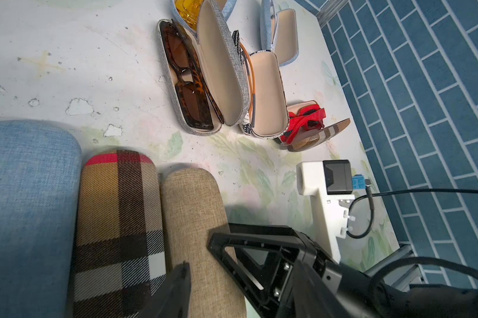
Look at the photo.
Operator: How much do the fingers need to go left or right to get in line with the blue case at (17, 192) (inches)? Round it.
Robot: left 6
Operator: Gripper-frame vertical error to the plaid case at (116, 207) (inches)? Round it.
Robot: down 1
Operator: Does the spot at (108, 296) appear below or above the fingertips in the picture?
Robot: below
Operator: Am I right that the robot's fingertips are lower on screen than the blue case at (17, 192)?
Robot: yes
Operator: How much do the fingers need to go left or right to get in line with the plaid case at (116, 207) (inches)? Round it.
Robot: left 4
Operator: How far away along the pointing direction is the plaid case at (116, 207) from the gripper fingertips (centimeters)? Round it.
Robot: 6
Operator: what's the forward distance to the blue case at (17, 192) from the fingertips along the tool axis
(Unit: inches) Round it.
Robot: 2
